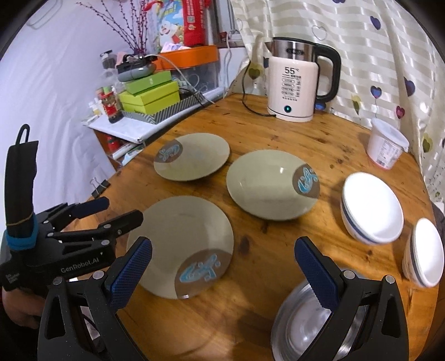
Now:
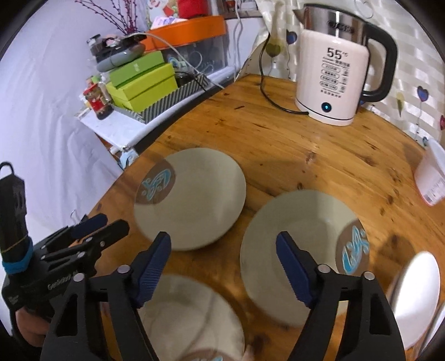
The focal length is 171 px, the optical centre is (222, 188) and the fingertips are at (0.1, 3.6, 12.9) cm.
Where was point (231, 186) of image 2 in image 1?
[219, 149]
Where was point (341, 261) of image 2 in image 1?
[297, 186]
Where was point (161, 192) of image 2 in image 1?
[173, 156]
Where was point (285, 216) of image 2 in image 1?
[254, 162]
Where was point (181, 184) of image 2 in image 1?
[186, 152]
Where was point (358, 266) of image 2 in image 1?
[311, 188]
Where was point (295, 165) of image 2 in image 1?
[263, 142]
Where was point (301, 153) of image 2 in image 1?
[268, 136]
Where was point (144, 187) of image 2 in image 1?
[160, 154]
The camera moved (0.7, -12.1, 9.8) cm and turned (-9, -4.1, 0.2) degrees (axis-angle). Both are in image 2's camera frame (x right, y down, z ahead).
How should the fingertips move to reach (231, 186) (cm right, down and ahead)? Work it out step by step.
In image 1: (219, 149)
Lens distortion: small
With the camera's turn undone = (219, 149) rotated by (9, 4.1, -0.2) degrees = (231, 119)
Parallax in y = 119 - 186 = -67 px
Pixels from centre = 119 - 188 = -69 px
Depth = (focal length * move down - pixels from centre * move ahead) / parallax = (171 * (-12.1) - (-69) * 9.8) / (-67) = (-2069.1 - (-676.2)) / (-67) = -1392.9 / (-67) = 20.8 cm
Right of the camera = (x - centre x) * depth / focal length = (231 - 222) * 20.8 / 171 = 1.1 cm
Down from the camera = (y - centre y) * depth / focal length = (186 - 188) * 20.8 / 171 = -0.2 cm
Offset = (right, down, depth) - fingertips = (1.1, -0.2, 20.8) - (0.1, 3.6, 12.9) = (1.0, -3.8, 7.9) cm
Between the fingers? no
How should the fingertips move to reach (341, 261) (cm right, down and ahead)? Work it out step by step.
In image 1: (297, 186)
Lens distortion: too large to triangulate
Depth by eye ~ 14.1 cm
Right of the camera ~ 13.0 cm
Down from the camera ~ 8.0 cm
Offset = (right, down, depth) - fingertips = (13.0, 8.0, 14.1) - (0.1, 3.6, 12.9) = (12.9, 4.4, 1.2) cm
Between the fingers? no
